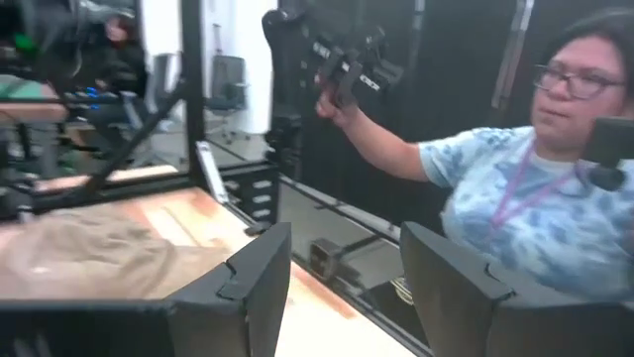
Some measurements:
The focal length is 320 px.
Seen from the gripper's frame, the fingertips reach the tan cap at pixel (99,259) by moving 0.24 meters to the left, 0.13 meters down and 0.18 meters forward.
